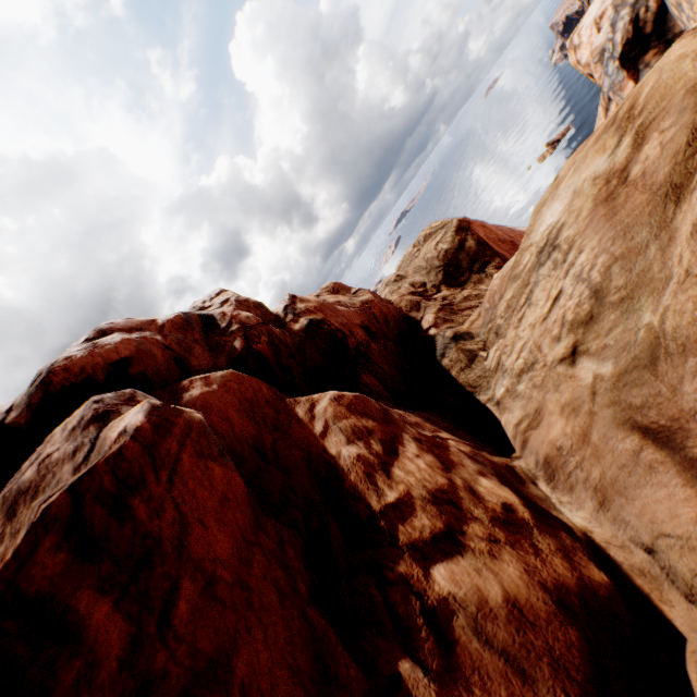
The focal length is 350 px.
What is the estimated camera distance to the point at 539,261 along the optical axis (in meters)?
9.86

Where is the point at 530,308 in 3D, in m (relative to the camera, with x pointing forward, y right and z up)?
(9.75, 5.10, 1.11)

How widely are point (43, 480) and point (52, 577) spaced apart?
1828 millimetres

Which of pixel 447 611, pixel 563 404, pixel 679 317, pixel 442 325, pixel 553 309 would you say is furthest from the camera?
pixel 442 325

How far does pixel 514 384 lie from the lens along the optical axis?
973cm

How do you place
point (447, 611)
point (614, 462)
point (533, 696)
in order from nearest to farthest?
point (533, 696), point (447, 611), point (614, 462)

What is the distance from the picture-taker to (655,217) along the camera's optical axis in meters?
6.34

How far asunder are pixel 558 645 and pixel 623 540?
104 inches

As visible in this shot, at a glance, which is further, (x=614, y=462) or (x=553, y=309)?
(x=553, y=309)

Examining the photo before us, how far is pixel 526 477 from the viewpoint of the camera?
8.02 metres

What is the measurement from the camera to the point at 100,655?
3.25 metres

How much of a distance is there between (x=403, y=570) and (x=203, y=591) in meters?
2.90

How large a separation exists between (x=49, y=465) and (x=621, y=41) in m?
36.0

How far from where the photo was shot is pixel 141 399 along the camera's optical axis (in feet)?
21.8

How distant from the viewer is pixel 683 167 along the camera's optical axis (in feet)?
19.2

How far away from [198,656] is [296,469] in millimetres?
3942

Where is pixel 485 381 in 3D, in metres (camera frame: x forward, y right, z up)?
(11.63, 4.56, -1.11)

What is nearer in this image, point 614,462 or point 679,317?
point 679,317

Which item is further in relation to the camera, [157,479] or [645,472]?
[645,472]

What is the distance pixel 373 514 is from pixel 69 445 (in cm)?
499

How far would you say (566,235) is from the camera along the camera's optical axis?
8797 millimetres

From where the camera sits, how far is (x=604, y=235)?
7461 millimetres

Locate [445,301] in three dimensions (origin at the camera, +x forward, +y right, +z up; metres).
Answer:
(18.14, 5.07, 2.47)
